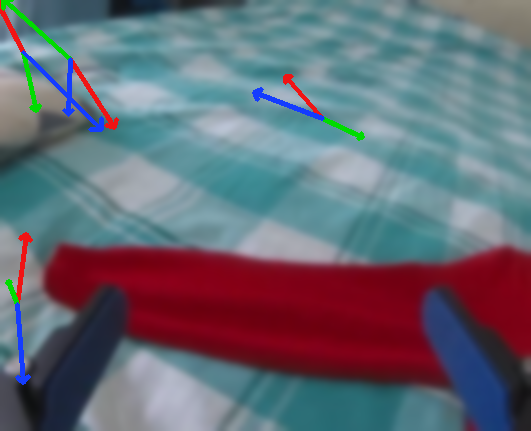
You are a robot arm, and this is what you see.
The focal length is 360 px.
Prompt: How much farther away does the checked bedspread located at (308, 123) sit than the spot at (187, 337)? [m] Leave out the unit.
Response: 0.286

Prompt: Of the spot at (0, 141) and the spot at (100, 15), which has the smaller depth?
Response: spot at (0, 141)

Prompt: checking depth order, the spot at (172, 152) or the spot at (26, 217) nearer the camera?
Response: spot at (26, 217)

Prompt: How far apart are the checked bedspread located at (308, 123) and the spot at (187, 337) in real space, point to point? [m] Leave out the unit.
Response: 0.379

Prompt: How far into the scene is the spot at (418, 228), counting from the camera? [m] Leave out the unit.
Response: 0.364

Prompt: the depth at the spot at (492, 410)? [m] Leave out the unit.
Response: 0.064

